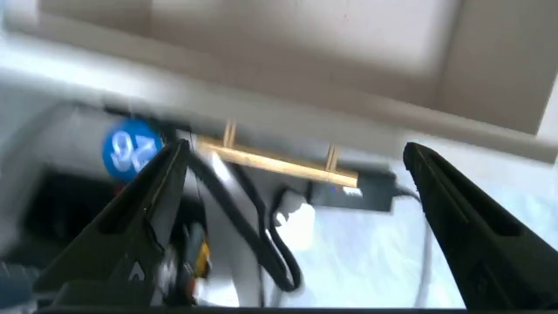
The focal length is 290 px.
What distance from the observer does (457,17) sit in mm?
283

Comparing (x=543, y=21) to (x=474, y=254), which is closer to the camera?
(x=474, y=254)

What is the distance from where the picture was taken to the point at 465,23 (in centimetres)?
27.4

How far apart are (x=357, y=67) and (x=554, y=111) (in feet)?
0.540

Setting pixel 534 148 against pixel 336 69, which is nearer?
pixel 534 148

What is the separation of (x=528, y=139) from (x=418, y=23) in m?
0.169

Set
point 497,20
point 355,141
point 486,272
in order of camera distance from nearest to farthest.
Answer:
1. point 486,272
2. point 355,141
3. point 497,20

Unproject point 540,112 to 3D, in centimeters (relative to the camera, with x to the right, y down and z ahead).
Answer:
(16.1, -2.7, 17.3)

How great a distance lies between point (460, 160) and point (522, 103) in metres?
0.073

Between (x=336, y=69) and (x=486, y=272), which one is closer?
(x=486, y=272)

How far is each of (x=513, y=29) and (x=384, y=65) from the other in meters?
0.108

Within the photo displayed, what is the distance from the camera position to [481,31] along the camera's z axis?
0.246m

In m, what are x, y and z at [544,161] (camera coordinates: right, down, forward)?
(0.155, 0.003, 0.164)

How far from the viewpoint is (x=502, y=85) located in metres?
0.209

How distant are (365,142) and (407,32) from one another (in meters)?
0.195

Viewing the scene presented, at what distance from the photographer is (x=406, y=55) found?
295 millimetres

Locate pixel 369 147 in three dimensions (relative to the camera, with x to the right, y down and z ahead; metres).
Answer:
(0.052, -0.005, 0.162)

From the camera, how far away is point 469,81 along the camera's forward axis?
0.250m

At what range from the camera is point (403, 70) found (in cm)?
29.8

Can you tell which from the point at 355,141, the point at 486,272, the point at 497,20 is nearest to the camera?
the point at 486,272

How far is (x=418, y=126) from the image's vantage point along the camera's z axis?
0.166m

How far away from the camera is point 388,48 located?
29.3 cm

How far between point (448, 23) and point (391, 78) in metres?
0.076
